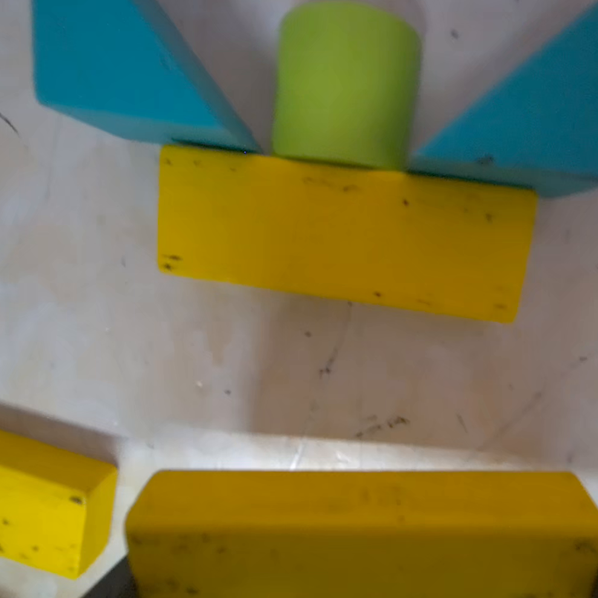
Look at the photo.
**A vertical partition drawn in the image halfway between the lime-green cylinder at (349, 50) and the yellow bar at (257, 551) splits the picture in two. Which part holds the yellow bar: left or right?**
left

**If a laser dot intended for the yellow bar fell on the yellow block at (369, 236), would the dot be off to the left or right of where it should be?**
right

**Starting a slow downward pan at the top of the picture, which would a viewer see before the other: the lime-green cylinder at (349, 50) or the yellow bar?**
the lime-green cylinder

